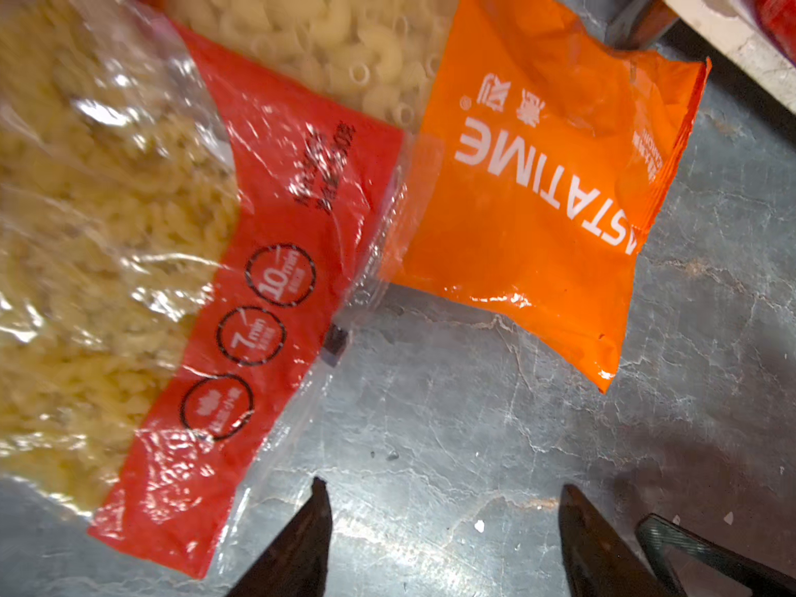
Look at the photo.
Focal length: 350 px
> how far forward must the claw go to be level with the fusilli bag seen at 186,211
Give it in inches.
2.3
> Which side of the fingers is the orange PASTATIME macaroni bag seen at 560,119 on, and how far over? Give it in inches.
right by 2.0
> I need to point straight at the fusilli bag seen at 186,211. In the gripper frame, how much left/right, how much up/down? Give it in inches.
left by 3.4, up by 2.4
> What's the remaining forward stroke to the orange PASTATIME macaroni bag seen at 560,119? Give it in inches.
4.0
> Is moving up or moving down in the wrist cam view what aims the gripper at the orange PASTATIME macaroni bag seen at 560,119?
up
